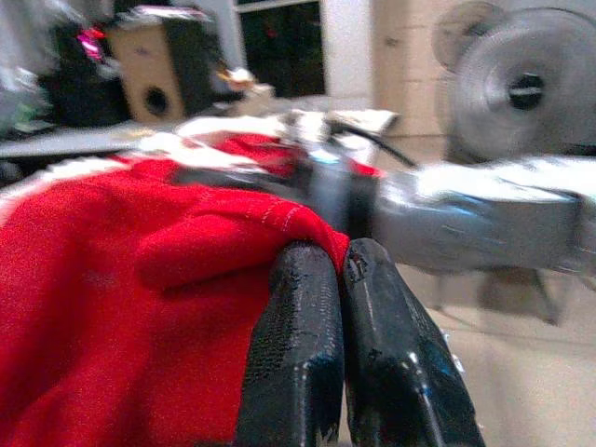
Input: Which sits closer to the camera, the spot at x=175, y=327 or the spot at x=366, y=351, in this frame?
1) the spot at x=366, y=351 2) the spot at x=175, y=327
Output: 1)
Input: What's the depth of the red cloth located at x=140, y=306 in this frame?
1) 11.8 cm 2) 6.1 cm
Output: 1)
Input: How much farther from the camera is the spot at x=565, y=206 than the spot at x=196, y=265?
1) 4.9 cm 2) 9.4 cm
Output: 2)
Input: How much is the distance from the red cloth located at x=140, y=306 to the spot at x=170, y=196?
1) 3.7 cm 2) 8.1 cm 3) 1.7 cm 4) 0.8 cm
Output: 1)
